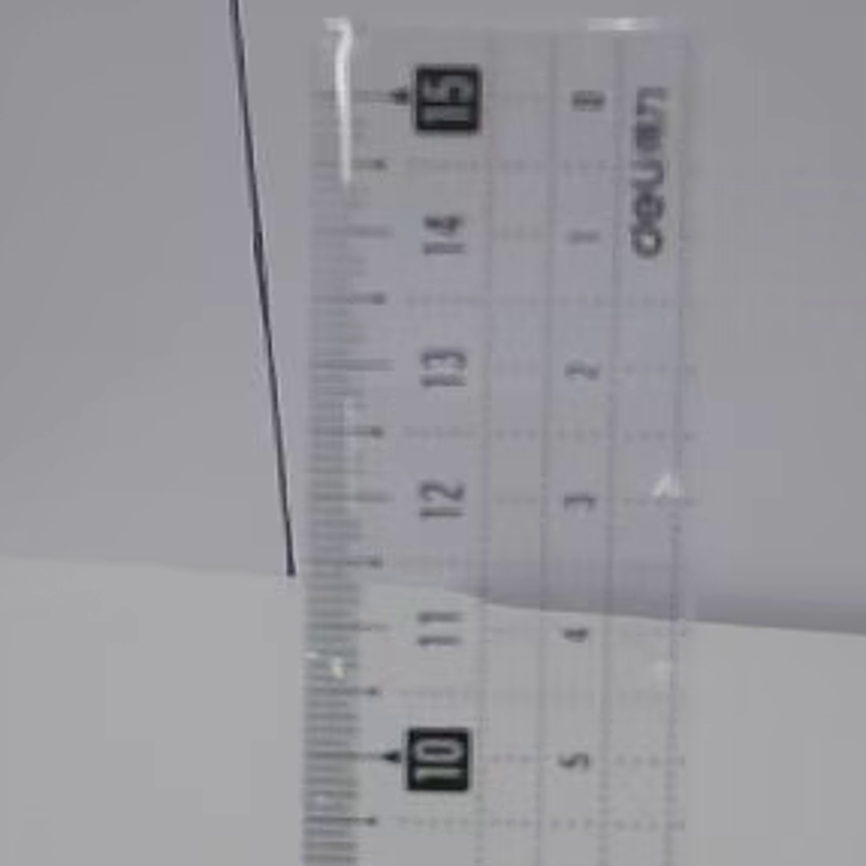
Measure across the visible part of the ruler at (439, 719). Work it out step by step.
Actual span ≈ 2.9 cm
Edge pixels: (306, 719), (680, 719)
Span in the image = 680 − 306 = 374 px
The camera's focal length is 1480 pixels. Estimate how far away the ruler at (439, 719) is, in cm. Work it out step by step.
Depth = focal length × actual span / span in the image = 1480 × 2.9 / 374 = 11.5 cm
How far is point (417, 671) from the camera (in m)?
0.12
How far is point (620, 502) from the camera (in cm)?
11.5
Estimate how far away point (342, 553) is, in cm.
11.4
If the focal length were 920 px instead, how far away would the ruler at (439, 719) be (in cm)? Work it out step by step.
Depth = focal length × actual span / span in the image = 920 × 2.9 / 374 = 7.1 cm
